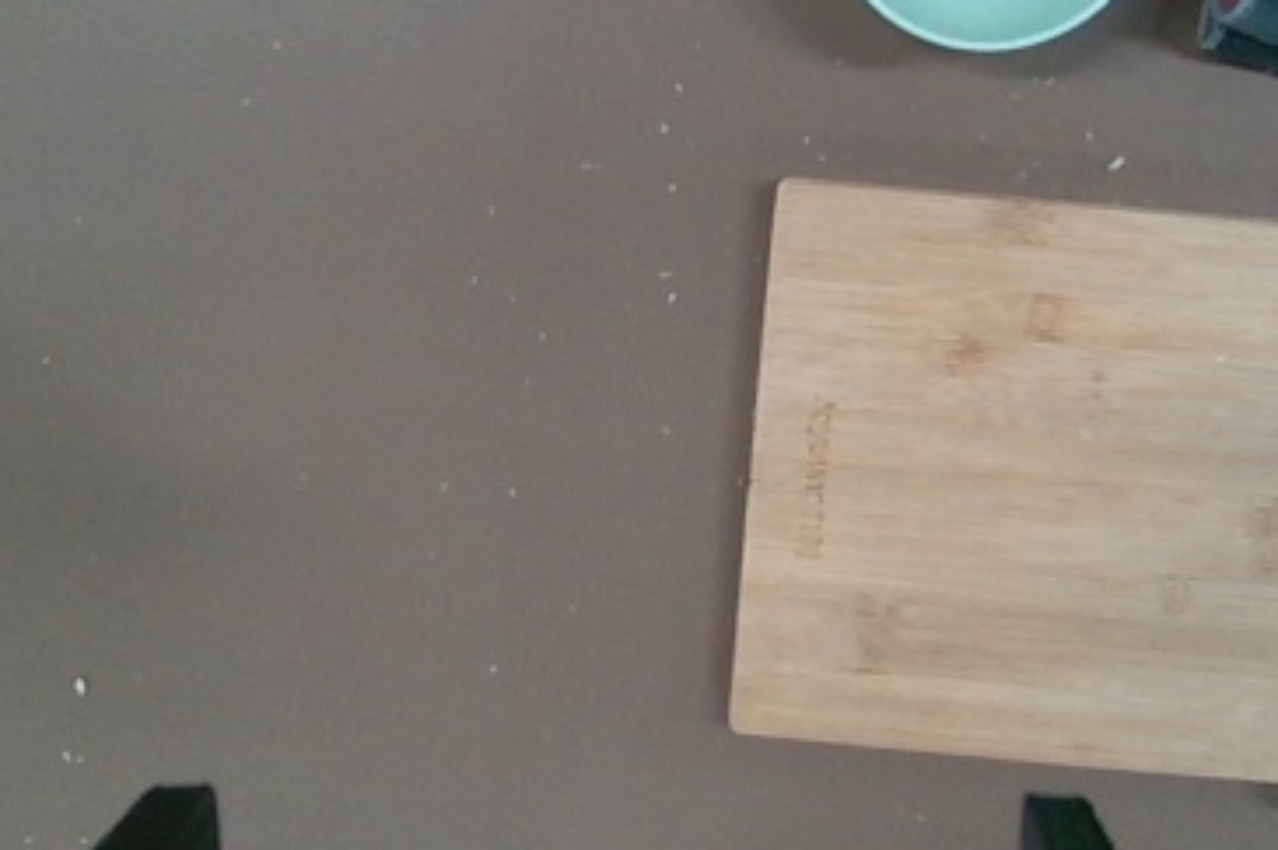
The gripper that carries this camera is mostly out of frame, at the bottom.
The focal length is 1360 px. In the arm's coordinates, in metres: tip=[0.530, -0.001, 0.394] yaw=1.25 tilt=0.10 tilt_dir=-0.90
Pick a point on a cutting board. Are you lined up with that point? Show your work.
Cutting board: at (1045, 442)
Going straight down, the gripper lands at: (737, 292)
Offset right in the picture ≈ 0.123 m
Offset up in the picture ≈ -0.060 m
Picture right, in the arm's axes = (cos(yaw), sin(yaw)) = (cos(1.25), sin(1.25)) = (0.315, 0.949)
Picture up, in the arm's axes = (-sin(yaw), cos(yaw)) = (-0.949, 0.315)
Move = offset right × picture right + offset up × picture up = 0.123 × (0.315, 0.949) + (-0.060) × (-0.949, 0.315) = (0.096, 0.098) m
Target = tip + move = (0.530, -0.001) + (0.096, 0.098) = (0.626, 0.097) m
Length of the move = √(0.096² + 0.098²) = 0.137 m
Lined up (within 0.02 m)? 0.137 ≥ 0.02, so no
